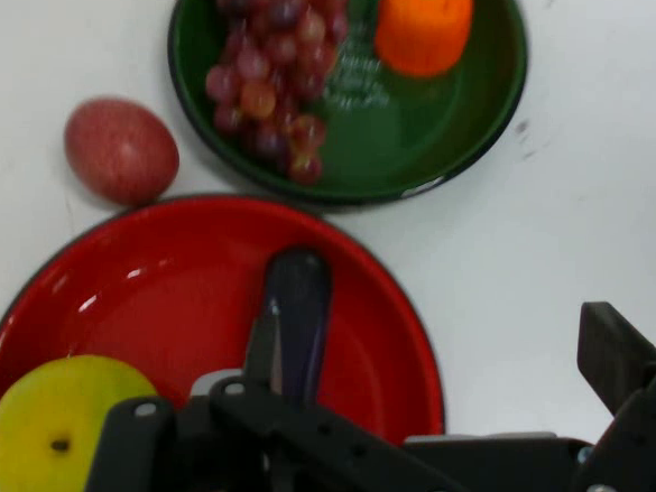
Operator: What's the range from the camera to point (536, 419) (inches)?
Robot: 14.7in
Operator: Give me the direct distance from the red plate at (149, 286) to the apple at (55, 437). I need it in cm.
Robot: 10.7cm
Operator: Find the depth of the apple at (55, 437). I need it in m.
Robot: 0.303m
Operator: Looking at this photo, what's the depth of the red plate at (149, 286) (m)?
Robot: 0.387m
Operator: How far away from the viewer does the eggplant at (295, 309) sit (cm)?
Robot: 34.9cm
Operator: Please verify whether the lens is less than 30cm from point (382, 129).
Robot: no
